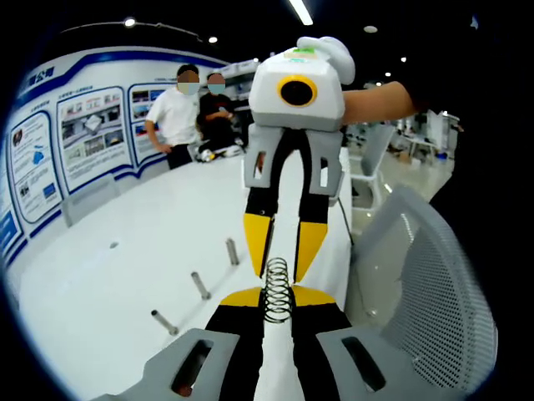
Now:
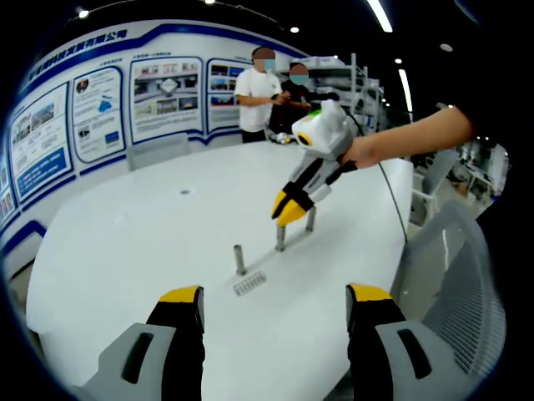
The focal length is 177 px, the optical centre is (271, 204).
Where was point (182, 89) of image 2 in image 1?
[106, 124]
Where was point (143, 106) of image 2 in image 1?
[72, 150]
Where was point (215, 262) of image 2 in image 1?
[149, 324]
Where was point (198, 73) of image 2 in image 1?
[120, 103]
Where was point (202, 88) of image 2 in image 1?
[125, 119]
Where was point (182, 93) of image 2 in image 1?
[107, 128]
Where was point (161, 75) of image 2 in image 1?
[85, 113]
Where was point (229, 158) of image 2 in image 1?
[155, 192]
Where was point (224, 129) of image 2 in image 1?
[152, 158]
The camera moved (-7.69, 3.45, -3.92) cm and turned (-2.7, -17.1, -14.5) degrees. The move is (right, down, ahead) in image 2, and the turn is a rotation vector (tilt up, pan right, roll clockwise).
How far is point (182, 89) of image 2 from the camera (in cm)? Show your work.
Same point in image 1: (106, 124)
Lens distortion: too large to triangulate
Depth ≈ 164.5 cm
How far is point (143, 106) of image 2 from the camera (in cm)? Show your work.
Same point in image 1: (72, 150)
Lens distortion: too large to triangulate
Depth ≈ 139.4 cm
